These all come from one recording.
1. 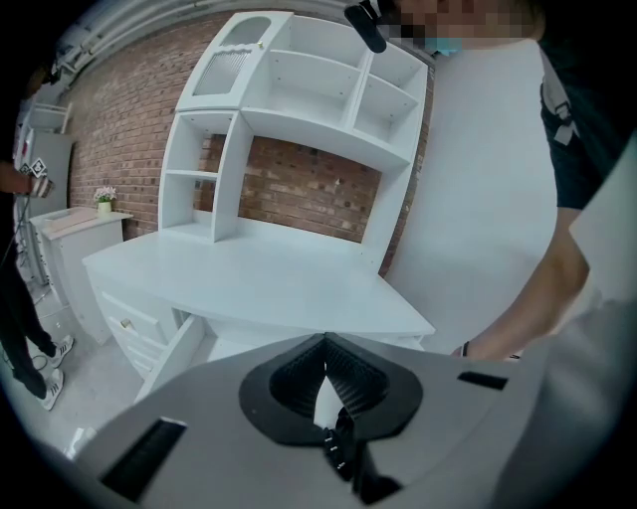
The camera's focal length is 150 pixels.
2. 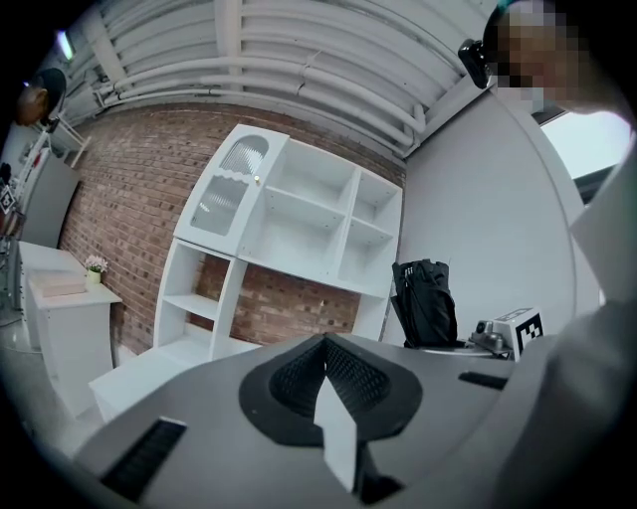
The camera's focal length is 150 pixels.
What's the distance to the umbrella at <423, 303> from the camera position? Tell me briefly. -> The camera sees the umbrella at <423, 303> at a depth of 0.163 meters.
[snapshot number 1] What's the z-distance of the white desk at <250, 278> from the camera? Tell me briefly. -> The camera sees the white desk at <250, 278> at a depth of 0.373 meters.
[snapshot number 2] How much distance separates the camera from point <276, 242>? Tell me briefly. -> The range from the camera to point <276, 242> is 0.827 meters.
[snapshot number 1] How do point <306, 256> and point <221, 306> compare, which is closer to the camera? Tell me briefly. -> Looking at point <306, 256> and point <221, 306>, the camera sits closer to point <221, 306>.
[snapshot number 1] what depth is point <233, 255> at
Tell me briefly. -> Point <233, 255> sits 0.473 meters from the camera.
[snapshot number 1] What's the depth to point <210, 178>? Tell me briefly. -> The z-distance from the camera to point <210, 178> is 0.484 meters.
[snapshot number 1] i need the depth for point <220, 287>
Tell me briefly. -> The distance between the lens and point <220, 287> is 0.303 meters.
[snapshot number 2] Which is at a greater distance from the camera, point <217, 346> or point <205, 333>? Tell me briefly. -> Depth comparison of point <217, 346> and point <205, 333>: the farther is point <205, 333>.
